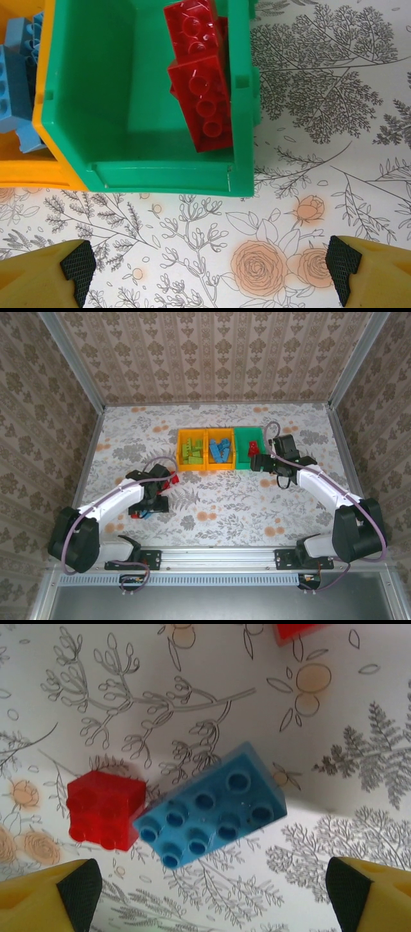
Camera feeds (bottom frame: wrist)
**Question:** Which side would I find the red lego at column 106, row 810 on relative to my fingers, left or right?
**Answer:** left

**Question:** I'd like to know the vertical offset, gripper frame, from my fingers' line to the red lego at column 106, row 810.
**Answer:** up 0.7 cm

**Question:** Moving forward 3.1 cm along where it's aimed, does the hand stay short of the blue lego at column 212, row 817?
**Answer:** nope

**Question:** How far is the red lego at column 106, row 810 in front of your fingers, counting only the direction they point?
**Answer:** roughly 2.9 cm

